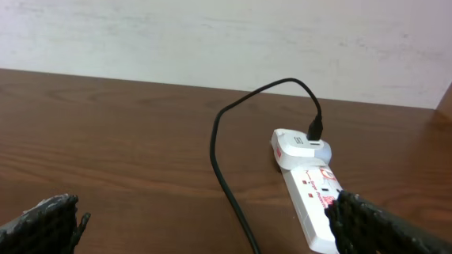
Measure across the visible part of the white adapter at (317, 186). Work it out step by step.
Real size ≈ 6.2 cm
Endpoints: (291, 197), (336, 180)
Apparent size = √((336 − 291)² + (197 − 180)²) = 48 px
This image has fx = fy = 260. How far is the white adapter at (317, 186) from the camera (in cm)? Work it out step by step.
Depth = focal length × real size / apparent size = 260 × 6.2 / 48 = 33.6 cm
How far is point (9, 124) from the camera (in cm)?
41.8
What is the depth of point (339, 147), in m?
0.437
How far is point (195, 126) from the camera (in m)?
0.460
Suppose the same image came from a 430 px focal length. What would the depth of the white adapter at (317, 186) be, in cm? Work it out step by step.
Depth = focal length × real size / apparent size = 430 × 6.2 / 48 = 55.5 cm
